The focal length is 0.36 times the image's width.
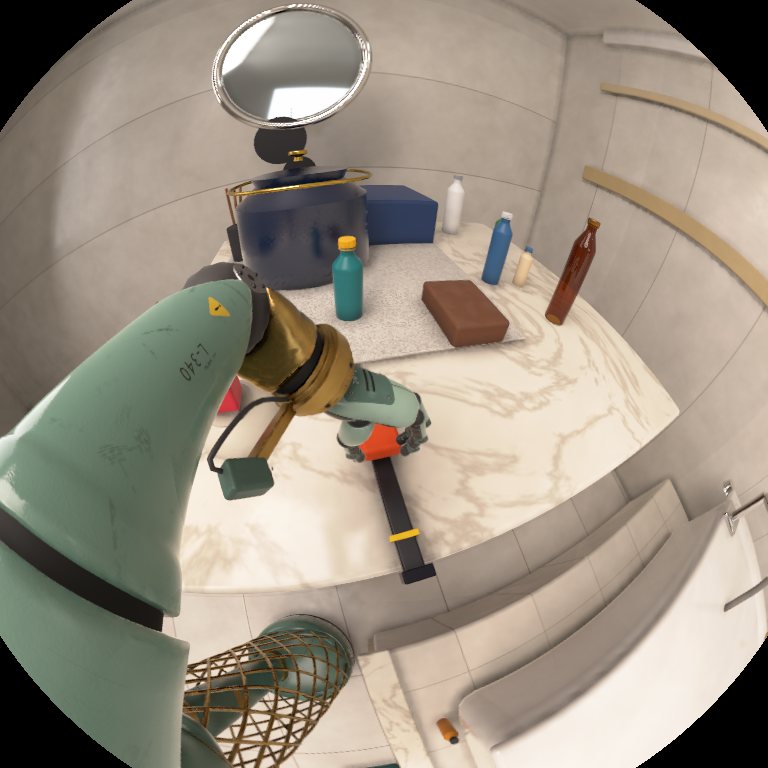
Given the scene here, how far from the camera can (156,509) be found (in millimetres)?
36

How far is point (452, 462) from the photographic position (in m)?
0.379

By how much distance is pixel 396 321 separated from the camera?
56.8 centimetres

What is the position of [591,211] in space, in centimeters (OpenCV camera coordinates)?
(130.9, -108.8, 115.5)

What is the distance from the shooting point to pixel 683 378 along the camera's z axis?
83.2 centimetres

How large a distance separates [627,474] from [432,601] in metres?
1.452

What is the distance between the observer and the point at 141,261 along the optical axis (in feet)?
3.765

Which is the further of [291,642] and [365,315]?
[291,642]

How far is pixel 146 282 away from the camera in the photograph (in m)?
1.260

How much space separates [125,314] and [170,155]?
1.158m

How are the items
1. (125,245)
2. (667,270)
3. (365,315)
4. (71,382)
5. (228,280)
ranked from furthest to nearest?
(125,245), (667,270), (365,315), (228,280), (71,382)

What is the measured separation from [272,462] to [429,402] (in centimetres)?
26.2

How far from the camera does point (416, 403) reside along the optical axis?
0.734 feet

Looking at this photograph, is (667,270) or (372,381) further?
(667,270)

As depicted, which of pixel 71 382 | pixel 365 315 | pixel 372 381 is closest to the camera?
pixel 71 382

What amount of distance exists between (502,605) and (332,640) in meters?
0.618

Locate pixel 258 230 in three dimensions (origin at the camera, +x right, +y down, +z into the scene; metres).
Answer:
(-0.289, -0.354, 0.525)

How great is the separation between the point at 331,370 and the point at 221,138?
5.404 ft

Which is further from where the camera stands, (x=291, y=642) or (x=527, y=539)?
(x=527, y=539)

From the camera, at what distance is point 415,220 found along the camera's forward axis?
2.669 feet

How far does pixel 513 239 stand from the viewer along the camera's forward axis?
1.795 meters

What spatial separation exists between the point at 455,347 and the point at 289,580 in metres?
0.479

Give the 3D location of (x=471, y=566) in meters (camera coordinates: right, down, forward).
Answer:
(0.411, 0.856, 1.059)
